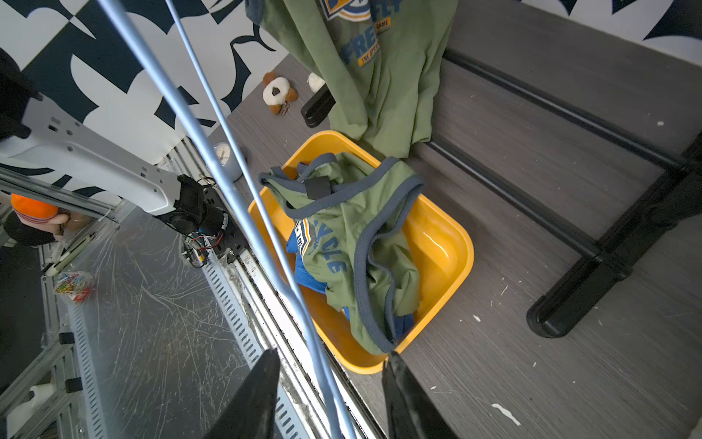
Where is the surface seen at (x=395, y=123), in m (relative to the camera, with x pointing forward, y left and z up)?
(0.439, -0.102, 0.163)

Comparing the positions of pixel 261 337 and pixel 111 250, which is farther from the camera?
pixel 111 250

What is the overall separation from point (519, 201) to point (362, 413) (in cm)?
38.6

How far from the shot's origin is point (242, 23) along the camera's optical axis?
0.630 meters

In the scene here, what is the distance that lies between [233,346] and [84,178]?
1.127ft

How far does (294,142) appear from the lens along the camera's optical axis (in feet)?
1.905

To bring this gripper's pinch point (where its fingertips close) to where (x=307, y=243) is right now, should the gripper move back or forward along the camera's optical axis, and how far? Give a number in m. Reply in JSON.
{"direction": "forward", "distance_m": 0.290}

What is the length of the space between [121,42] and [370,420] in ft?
2.704

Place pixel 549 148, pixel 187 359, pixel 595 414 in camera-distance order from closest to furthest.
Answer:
pixel 595 414 → pixel 549 148 → pixel 187 359

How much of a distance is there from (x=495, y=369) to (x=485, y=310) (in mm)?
73

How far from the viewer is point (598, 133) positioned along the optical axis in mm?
373

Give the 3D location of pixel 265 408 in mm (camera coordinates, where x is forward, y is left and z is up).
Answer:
(76, 22, -54)

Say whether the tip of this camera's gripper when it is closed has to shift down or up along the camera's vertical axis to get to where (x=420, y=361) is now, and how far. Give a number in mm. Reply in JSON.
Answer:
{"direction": "down", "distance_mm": 147}

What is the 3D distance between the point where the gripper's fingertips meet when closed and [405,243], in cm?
31.0

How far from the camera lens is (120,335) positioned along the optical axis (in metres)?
0.567

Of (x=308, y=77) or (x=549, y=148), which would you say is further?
(x=308, y=77)

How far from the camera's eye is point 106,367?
21.74 inches

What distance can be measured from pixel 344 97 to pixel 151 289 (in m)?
0.592

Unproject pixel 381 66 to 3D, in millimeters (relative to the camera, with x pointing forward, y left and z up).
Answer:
(456, -80, 268)

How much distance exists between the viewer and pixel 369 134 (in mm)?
473

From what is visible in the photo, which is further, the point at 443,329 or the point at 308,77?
the point at 308,77

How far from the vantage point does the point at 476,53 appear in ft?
1.632

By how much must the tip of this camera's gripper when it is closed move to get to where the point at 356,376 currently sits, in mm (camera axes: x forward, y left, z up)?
(300, -29, -181)

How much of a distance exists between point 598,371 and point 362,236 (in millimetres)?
337

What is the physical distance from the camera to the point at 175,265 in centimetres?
57.8

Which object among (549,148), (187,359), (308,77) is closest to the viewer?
(549,148)

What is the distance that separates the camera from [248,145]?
0.626 meters
